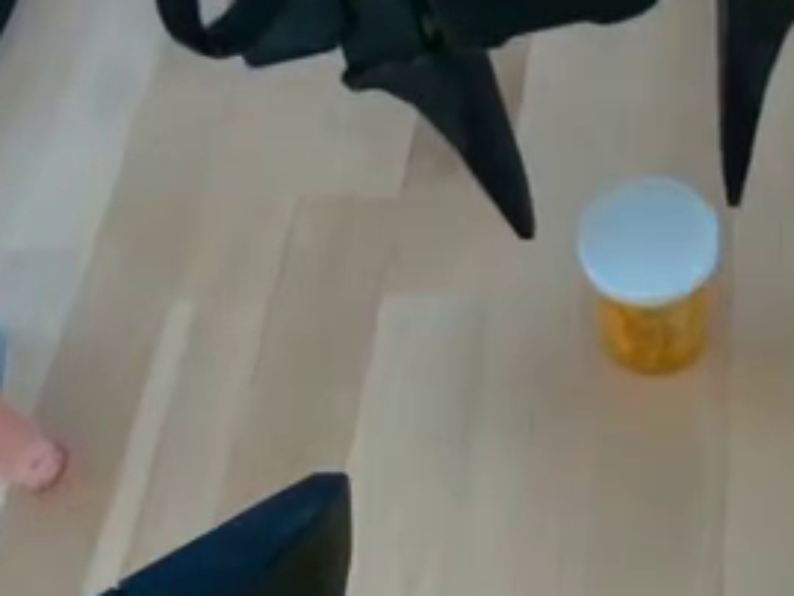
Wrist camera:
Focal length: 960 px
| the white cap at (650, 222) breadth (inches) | 1.7 |
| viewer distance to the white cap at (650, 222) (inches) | 12.2 |
